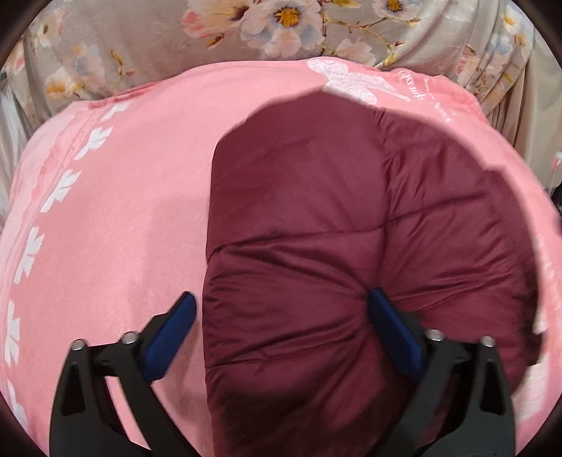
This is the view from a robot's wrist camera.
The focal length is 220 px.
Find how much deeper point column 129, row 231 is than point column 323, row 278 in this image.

86 millimeters

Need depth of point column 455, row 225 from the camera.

96 millimeters

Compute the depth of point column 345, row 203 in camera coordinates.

111 millimeters

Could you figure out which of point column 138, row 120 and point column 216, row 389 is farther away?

point column 138, row 120

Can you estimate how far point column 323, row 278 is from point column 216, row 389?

78 millimeters

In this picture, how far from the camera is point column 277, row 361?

83 millimeters

